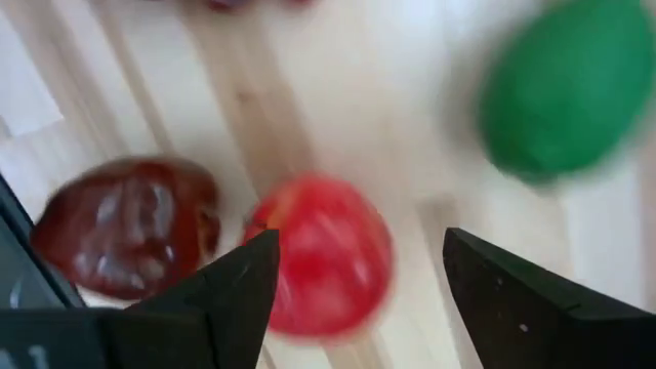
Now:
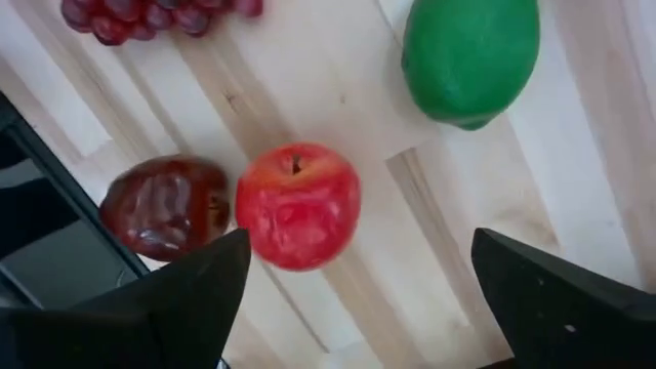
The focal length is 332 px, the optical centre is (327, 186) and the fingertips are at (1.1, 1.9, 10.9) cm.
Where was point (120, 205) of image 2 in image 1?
[71, 217]
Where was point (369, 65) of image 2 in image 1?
[421, 92]
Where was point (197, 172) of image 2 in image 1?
[184, 182]
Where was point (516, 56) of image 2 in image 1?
[619, 113]
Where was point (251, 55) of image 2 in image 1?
[283, 51]
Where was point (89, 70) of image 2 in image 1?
[50, 21]
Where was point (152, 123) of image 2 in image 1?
[126, 107]
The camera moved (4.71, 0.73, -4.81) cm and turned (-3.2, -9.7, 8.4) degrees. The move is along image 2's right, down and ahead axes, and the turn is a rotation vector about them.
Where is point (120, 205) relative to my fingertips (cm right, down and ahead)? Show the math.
In image 1: (71, 217)
Lens distortion: small
Corrected for the turn = (71, 217) rotated by (3.2, 9.7, -8.4) degrees = (157, 225)
Disparity in x = 157 - 120 = 37 px
Pixels from centre = 157 - 327 = -170 px
Depth = (focal length * move right - pixels from centre * move ahead) / disparity = (332 * 4.71 - (-170) * (-4.81)) / 37 = (1563.72 - 817.7) / 37 = 746.02 / 37 = 20.2 cm
Right of the camera ≈ -12.8 cm
Down from the camera ≈ 1.2 cm
Offset = (right, down, depth) - fingertips = (-12.8, 1.2, 20.2) - (1.1, 1.9, 10.9) = (-13.9, -0.7, 9.3) cm
Would the fingertips close on that exact spot? no
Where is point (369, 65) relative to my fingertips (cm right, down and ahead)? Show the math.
In image 1: (421, 92)
Lens distortion: small
Corrected for the turn = (421, 92) rotated by (3.2, 9.7, -8.4) degrees = (470, 47)
Disparity in x = 470 - 369 = 101 px
Pixels from centre = 470 - 327 = 143 px
Depth = (focal length * move right - pixels from centre * move ahead) / disparity = (332 * 4.71 - 143 * (-4.81)) / 101 = (1563.72 - (-687.83)) / 101 = 2251.55 / 101 = 22.3 cm
Right of the camera = (x - centre x) * depth / focal length = (369 - 327) * 22.3 / 332 = 2.8 cm
Down from the camera = (y - centre y) * depth / focal length = (65 - 186) * 22.3 / 332 = -8.1 cm
Offset = (right, down, depth) - fingertips = (2.8, -8.1, 22.3) - (1.1, 1.9, 10.9) = (1.7, -10.0, 11.4) cm
Would the fingertips close on that exact spot? no
